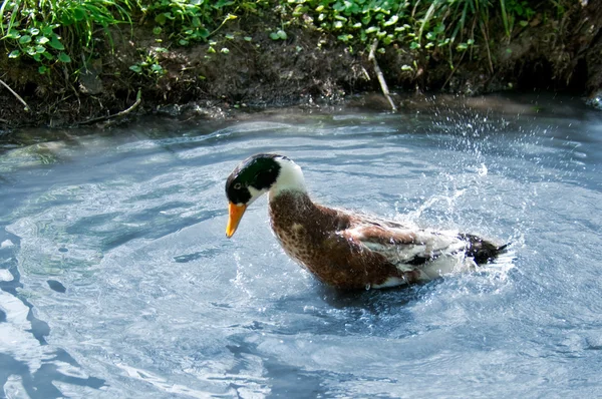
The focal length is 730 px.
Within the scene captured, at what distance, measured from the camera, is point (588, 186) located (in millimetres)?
5418

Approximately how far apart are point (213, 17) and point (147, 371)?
15.7 ft

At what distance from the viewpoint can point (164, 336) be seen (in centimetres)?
383

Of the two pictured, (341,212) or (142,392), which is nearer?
(142,392)

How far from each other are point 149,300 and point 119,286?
0.81 feet

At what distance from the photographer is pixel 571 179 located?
18.3ft

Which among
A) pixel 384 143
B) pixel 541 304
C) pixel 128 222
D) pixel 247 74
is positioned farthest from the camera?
pixel 247 74

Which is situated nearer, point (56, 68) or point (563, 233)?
point (563, 233)

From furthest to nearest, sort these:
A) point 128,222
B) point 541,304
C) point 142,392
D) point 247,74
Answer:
point 247,74 > point 128,222 > point 541,304 > point 142,392

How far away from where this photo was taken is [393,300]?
4.26 meters

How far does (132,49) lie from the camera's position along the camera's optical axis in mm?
7168

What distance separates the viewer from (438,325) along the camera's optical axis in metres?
3.93

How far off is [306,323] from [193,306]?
659 millimetres

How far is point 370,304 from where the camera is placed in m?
4.23

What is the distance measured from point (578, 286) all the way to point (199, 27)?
4657 mm

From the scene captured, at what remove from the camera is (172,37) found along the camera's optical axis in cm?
730

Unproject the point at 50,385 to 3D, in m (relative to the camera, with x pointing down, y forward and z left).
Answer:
(0.88, 3.42, 1.18)

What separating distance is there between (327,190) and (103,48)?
9.74ft

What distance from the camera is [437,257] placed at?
4371 mm

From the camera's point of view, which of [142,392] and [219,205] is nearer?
[142,392]

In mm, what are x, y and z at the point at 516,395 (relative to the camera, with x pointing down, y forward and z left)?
(899, 3332, -987)

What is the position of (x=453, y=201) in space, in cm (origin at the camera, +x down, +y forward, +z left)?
(1, 537, -112)

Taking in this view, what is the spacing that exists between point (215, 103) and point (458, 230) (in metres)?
3.27
